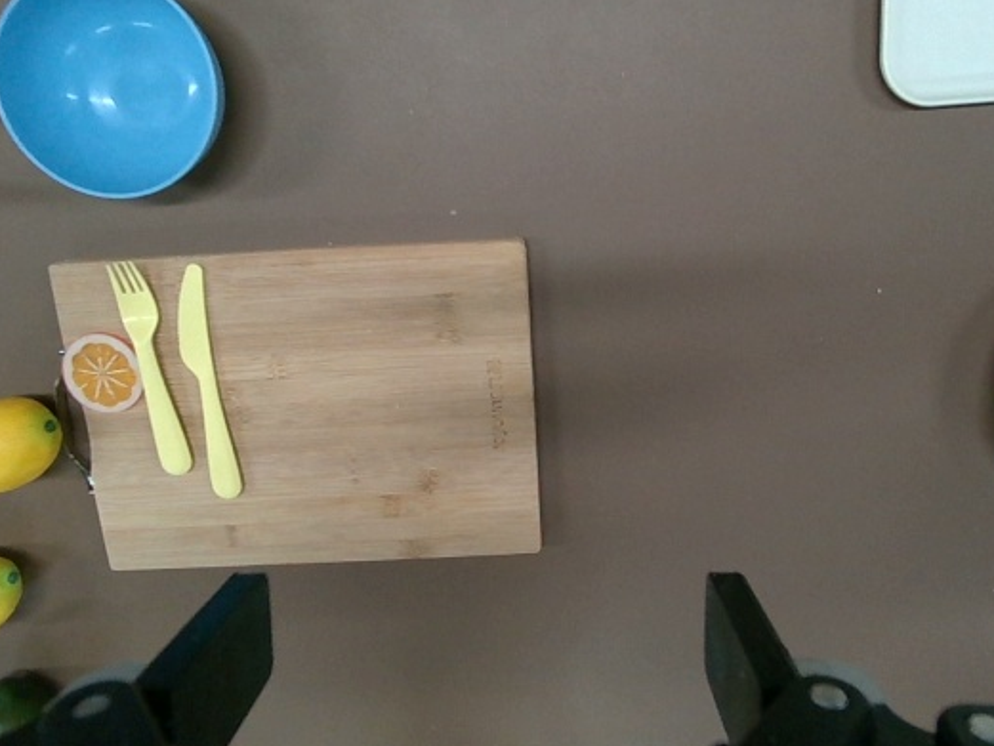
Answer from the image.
Operator: 7 cm of clearance, enough for the orange located at (100,367)?
Robot: Yep
Operator: depth of the yellow knife located at (193,311)
Robot: About 51.4 cm
